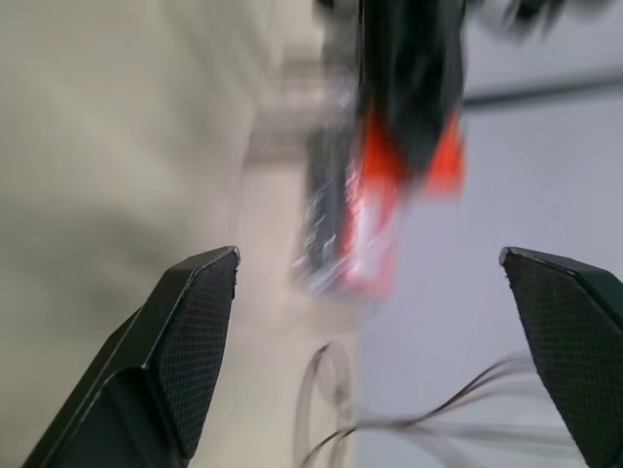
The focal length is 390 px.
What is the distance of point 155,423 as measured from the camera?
64mm

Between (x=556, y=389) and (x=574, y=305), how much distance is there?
0.78 inches

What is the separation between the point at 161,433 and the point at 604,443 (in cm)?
8.0

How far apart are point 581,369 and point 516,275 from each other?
0.106ft

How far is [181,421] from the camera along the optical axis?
67 mm

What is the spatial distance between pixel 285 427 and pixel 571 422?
35.5cm

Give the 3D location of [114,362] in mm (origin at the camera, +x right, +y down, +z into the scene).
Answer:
(-29, 19, 57)

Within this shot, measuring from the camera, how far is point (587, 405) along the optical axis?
2.70 inches

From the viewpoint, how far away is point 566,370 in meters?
0.075

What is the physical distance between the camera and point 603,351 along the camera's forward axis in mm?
67

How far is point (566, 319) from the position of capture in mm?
75

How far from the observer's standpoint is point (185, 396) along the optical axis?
0.223ft

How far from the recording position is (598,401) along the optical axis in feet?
0.223

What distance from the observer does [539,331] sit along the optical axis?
8.5 cm

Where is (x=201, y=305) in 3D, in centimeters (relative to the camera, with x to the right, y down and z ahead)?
(-2.1, 1.5, 7.7)

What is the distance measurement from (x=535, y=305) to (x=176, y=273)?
79mm

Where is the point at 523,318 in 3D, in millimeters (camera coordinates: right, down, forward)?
(54, 21, 96)
